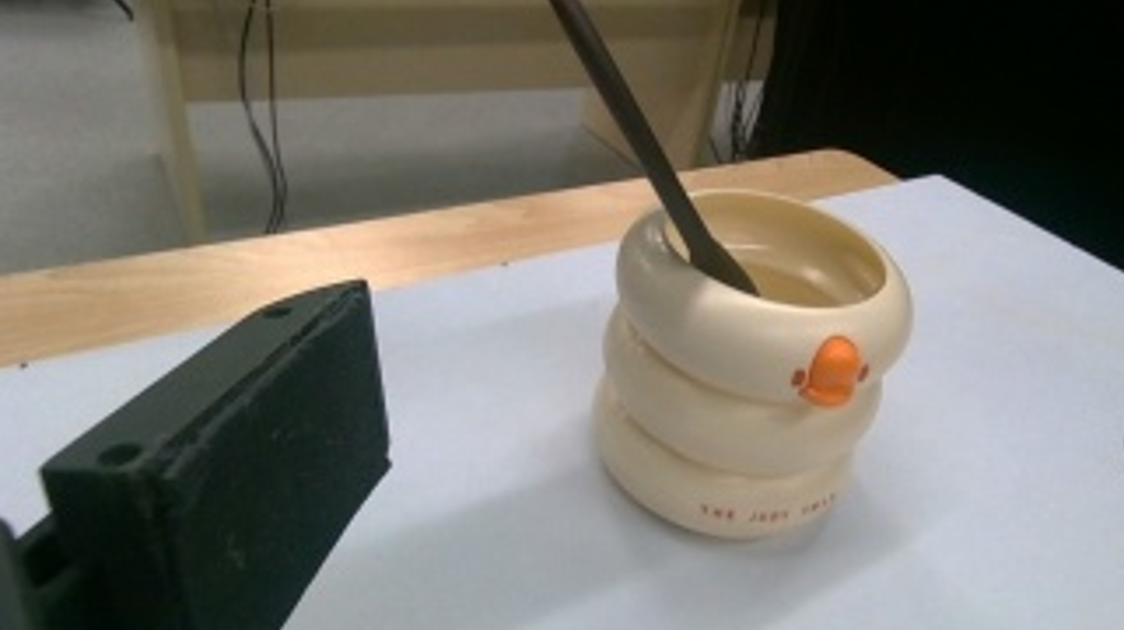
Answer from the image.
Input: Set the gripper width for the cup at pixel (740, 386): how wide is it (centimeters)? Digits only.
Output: 9.9
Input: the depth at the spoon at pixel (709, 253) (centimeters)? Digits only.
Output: 23.0
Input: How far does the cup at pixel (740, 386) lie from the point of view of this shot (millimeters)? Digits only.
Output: 231
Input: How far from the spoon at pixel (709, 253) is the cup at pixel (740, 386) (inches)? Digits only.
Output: 1.6
